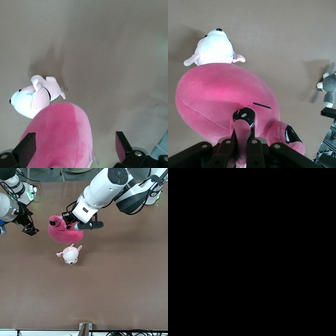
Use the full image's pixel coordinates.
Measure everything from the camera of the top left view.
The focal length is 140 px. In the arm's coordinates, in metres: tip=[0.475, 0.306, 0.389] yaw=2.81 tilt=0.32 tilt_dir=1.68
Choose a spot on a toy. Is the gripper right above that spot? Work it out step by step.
Toy: at (59, 140)
Going straight down, the gripper lands at: (66, 60)
Offset right in the picture: about -0.022 m
Offset up in the picture: about -0.037 m
Picture right, in the arm's axes = (cos(yaw), sin(yaw)) = (cos(2.81), sin(2.81)) = (-0.946, 0.326)
Picture up, in the arm's axes = (-sin(yaw), cos(yaw)) = (-0.326, -0.946)
Move = offset right * picture right + offset up * picture up = -0.022 * (-0.946, 0.326) + (-0.037) * (-0.326, -0.946) = (0.033, 0.028) m
Target = tip + move = (0.475, 0.306) + (0.033, 0.028) = (0.508, 0.334) m
Length of the move = sqrt(0.033^2 + 0.028^2) = 0.043 m
Lined up (within 0.02 m)? 0.043 >= 0.02, so no
